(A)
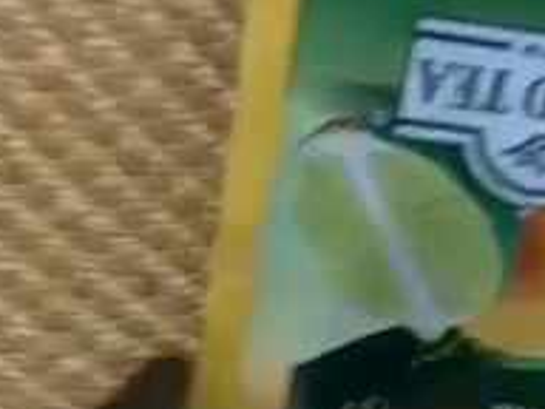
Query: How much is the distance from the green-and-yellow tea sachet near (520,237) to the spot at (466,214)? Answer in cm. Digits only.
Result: 0.6
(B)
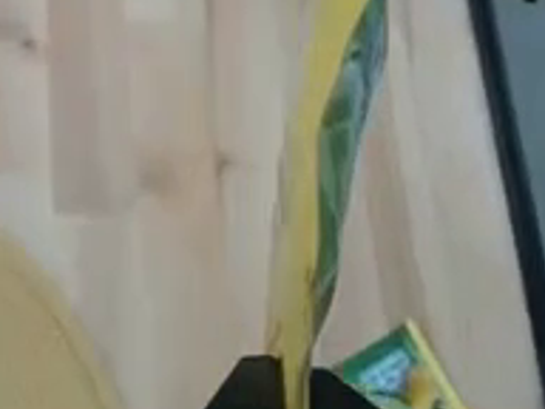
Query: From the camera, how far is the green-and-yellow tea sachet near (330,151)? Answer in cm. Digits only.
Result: 10.0
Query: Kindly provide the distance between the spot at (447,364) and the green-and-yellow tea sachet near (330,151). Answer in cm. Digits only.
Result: 43.1
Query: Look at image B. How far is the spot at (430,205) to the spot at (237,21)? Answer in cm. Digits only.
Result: 15.4
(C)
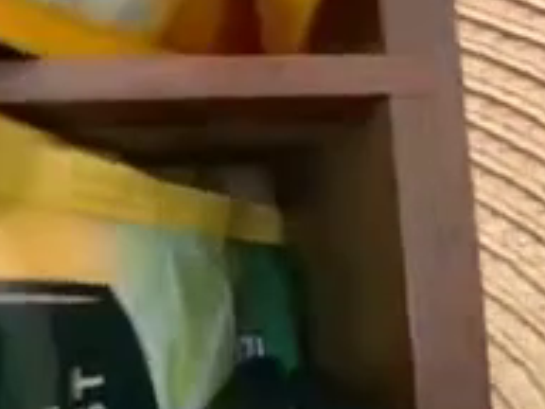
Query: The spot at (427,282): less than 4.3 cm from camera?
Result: No
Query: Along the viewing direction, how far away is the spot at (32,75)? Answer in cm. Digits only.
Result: 8.9
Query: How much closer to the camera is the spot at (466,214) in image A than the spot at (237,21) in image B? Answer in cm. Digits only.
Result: 43.9
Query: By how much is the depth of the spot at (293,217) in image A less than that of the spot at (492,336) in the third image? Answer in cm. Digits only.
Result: 2.4
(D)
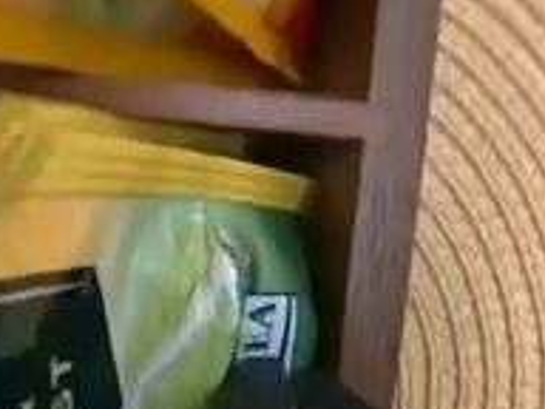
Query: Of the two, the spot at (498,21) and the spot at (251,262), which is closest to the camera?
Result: spot at (251,262)
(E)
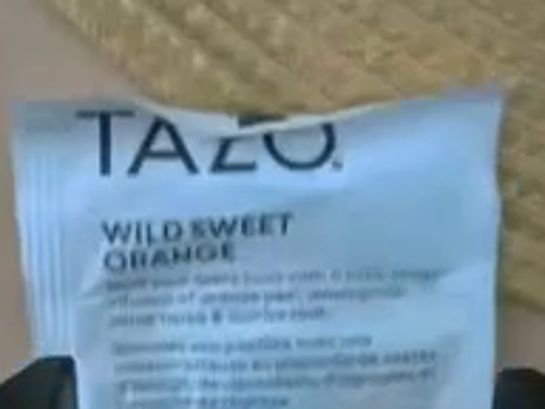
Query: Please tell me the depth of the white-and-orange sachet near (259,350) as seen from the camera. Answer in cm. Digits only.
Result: 12.9
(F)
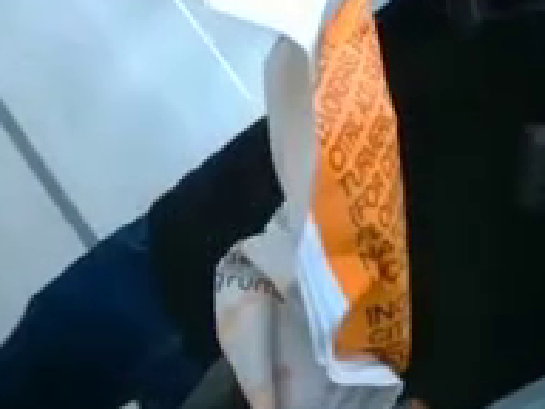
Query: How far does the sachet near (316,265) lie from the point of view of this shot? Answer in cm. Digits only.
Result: 8.1
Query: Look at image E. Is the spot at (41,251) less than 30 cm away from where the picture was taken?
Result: Yes
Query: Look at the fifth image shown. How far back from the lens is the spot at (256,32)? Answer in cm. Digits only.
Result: 12.5
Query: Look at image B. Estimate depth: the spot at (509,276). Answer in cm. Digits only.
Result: 54.9
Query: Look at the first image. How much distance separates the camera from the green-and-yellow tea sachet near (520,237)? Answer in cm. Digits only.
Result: 9.5
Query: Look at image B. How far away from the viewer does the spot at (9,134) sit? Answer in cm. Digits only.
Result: 45.5
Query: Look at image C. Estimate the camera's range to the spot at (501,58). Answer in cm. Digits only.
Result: 12.1
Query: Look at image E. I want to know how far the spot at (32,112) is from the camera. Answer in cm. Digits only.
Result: 12.3
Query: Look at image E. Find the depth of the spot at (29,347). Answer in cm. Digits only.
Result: 12.9
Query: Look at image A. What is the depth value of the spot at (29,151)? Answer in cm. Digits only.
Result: 9.5
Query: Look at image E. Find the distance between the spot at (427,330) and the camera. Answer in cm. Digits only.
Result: 13.1
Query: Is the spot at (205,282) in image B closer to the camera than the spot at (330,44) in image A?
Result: No
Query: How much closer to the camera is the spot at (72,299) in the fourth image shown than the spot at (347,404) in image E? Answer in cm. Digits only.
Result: 4.4
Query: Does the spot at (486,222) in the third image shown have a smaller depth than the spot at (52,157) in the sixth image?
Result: Yes
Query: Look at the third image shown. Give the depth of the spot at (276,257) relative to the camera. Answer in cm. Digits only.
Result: 10.9
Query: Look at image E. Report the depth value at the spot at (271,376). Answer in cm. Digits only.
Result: 13.0
